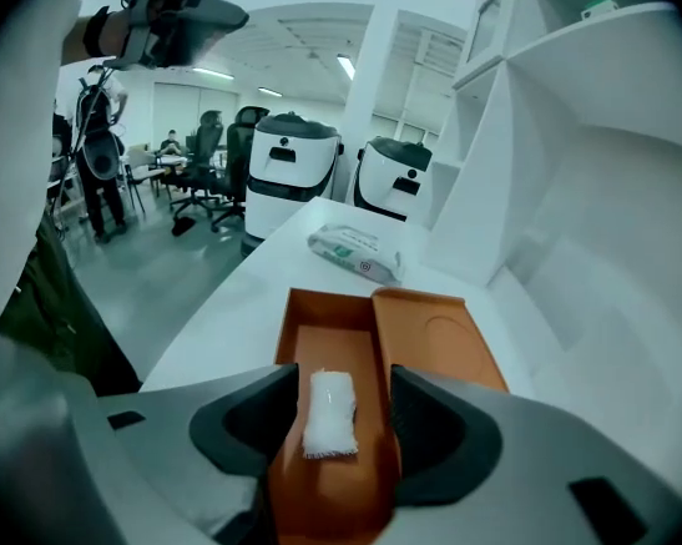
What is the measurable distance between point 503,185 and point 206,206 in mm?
2444

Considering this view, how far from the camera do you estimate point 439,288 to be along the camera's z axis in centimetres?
39.1

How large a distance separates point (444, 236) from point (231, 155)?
1.789 metres

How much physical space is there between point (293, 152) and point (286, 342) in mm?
1161

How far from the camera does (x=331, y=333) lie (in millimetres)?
237

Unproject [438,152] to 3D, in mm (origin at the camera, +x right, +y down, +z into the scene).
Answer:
(320, -396, 512)

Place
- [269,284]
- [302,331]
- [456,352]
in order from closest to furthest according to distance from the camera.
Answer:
[456,352] < [302,331] < [269,284]

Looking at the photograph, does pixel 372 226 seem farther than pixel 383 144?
No

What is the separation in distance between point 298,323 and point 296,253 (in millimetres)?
176

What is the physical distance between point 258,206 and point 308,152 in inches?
19.86

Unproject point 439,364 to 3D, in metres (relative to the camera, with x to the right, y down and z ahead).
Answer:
(0.100, 0.095, 0.168)

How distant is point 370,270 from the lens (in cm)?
34.8

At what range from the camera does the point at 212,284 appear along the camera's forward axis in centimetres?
117.0

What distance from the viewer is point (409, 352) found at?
0.174 metres

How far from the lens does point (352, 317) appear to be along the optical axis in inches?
9.48

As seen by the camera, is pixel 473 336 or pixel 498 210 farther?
pixel 498 210

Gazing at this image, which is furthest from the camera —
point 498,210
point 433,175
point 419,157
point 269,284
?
point 419,157

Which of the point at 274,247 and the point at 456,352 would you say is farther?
the point at 274,247

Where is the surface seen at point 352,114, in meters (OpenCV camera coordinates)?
(0.092, -1.404, 1.359)

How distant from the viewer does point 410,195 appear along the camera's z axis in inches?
41.50

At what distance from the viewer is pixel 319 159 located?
1.075 meters

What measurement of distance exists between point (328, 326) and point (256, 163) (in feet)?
4.032

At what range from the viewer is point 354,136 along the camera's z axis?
146.3 centimetres
